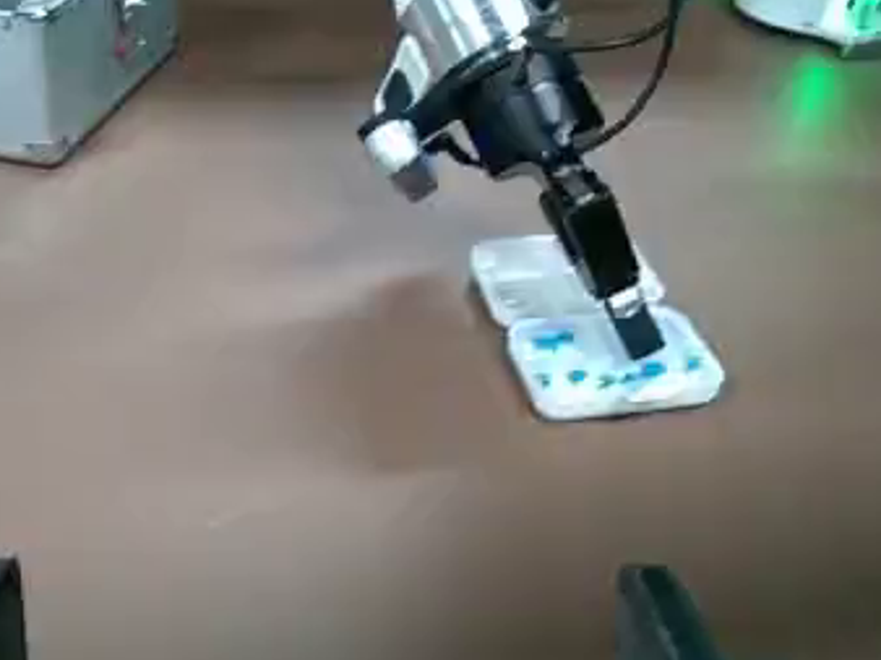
(1) Distance between end-effector fingertips and the box at [598, 353], in centimetres? Roughly is fine. Reply in plain English.
Solution: From the end effector fingertips to the box at [598, 353] it is 43 centimetres.
